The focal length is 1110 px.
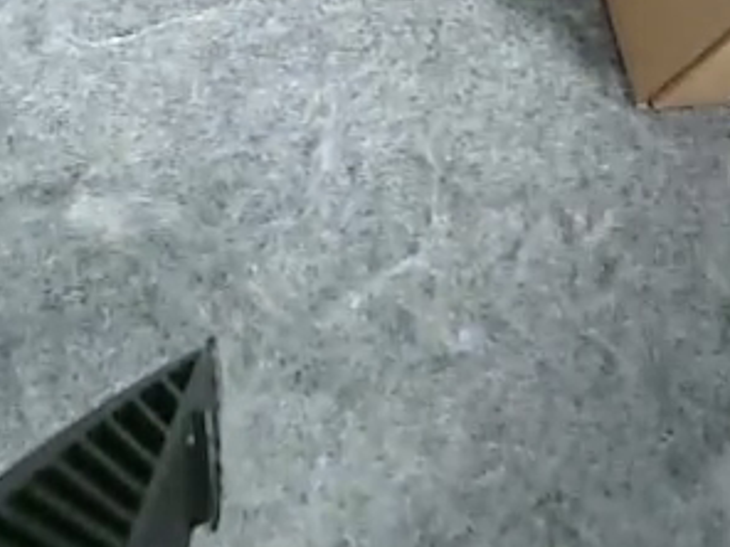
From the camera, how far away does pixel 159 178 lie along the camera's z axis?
216 millimetres

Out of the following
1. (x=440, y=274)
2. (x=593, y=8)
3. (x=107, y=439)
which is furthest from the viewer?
(x=593, y=8)

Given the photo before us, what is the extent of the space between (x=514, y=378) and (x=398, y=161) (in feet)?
0.164

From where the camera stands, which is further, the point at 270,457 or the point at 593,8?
the point at 593,8

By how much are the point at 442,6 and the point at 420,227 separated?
54mm

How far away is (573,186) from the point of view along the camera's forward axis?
0.242 meters

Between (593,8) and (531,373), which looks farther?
(593,8)

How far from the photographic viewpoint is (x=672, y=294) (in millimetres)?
240

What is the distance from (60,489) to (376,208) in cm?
13.1

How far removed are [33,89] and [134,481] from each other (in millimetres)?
129

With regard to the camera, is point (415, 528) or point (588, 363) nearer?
point (415, 528)

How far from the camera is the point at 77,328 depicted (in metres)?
0.203

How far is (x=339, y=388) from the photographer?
0.213 meters

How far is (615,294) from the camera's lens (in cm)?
23.6

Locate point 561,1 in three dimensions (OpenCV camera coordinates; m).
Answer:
(0.045, -0.063, 0.257)

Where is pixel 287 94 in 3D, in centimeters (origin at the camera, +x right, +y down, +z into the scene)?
(-1.6, -3.7, 23.0)

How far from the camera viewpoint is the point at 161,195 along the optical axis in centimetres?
21.5

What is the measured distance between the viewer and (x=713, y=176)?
0.253 meters

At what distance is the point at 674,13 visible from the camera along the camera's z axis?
235mm

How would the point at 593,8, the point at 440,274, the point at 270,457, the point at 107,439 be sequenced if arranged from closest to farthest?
the point at 107,439 < the point at 270,457 < the point at 440,274 < the point at 593,8

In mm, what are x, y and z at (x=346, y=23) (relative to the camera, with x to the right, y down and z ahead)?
(-4, -54, 239)

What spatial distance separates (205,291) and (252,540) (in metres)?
0.046

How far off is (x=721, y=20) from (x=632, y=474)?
0.297ft
